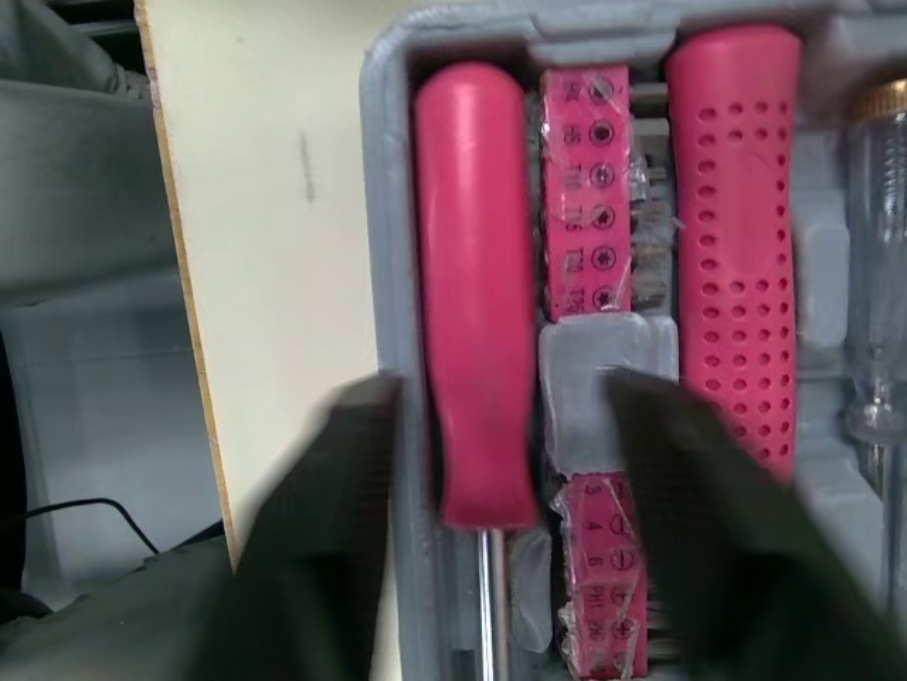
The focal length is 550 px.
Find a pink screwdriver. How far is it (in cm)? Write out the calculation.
Location: (471, 135)
Opposite edges: (428, 374), (532, 369)
Size in pixels = sqrt((532 - 428)^2 + (374 - 369)^2) = 104 px
Real size ≈ 2.1 cm
Depth = focal length * real size / size in pixels = 550 * 2.1 / 104 = 11.1 cm
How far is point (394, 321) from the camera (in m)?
0.11
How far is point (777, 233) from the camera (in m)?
0.10
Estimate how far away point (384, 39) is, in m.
0.10
